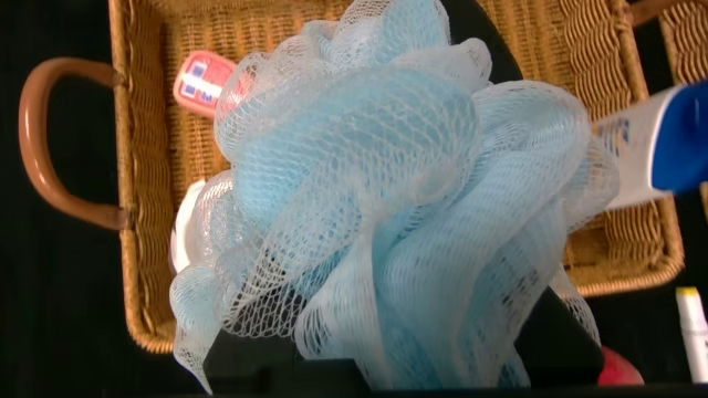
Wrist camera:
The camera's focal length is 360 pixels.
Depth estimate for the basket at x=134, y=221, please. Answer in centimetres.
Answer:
26.0 centimetres.
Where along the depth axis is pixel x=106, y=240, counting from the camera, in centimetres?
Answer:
31.6 centimetres.
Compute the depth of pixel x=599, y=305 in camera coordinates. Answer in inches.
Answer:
12.5 inches.
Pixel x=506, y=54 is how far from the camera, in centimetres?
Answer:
30.2 centimetres.
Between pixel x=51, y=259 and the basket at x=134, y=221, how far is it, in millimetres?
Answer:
127 millimetres.
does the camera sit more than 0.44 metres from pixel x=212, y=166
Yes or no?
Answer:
No.
